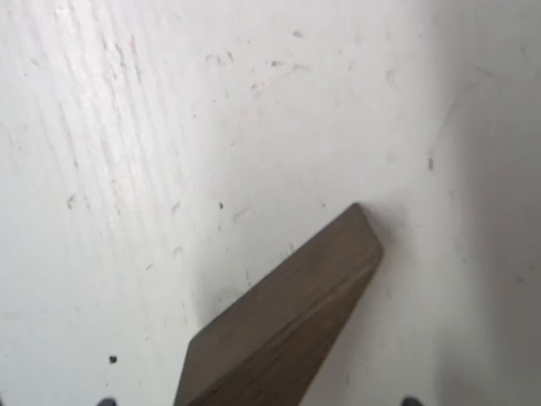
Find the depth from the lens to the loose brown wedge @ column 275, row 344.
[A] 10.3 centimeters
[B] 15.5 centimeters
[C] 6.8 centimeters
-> A
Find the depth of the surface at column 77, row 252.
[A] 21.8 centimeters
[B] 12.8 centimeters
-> B
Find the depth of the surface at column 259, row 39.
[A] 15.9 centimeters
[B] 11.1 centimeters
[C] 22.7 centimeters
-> B
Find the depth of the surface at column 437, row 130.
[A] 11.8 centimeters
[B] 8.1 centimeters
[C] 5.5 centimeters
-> A
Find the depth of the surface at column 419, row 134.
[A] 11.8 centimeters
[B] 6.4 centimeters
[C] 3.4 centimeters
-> A
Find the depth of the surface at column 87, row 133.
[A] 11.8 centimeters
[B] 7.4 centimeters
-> A
